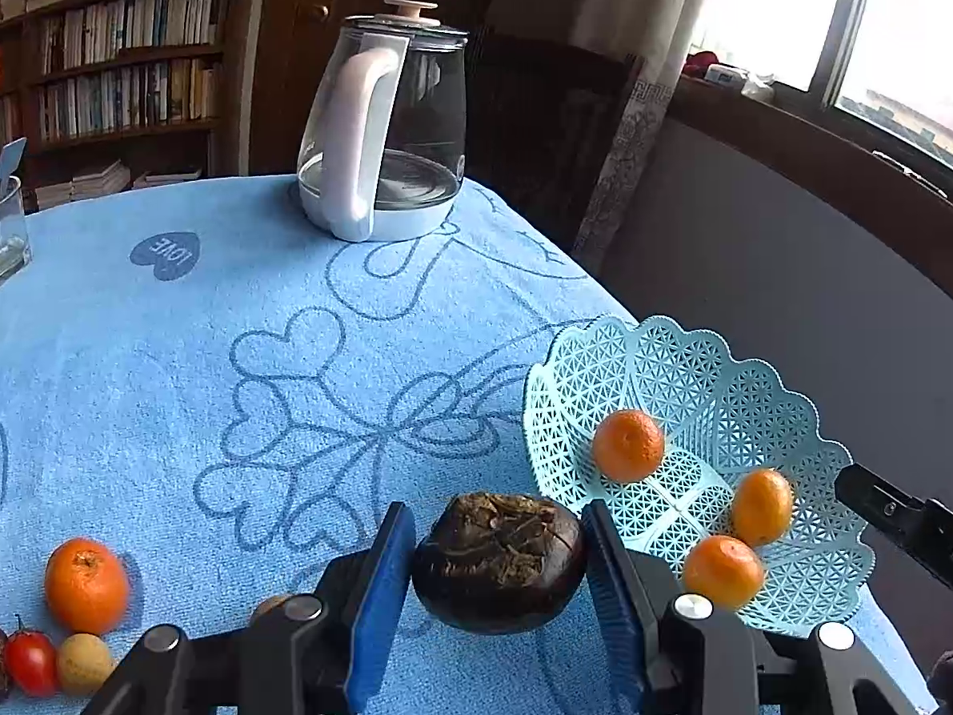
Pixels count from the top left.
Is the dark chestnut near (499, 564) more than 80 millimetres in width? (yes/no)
no
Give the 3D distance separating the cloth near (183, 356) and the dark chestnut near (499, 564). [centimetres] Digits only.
24.6
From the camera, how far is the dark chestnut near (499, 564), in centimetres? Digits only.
9.7
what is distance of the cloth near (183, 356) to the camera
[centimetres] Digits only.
24.9
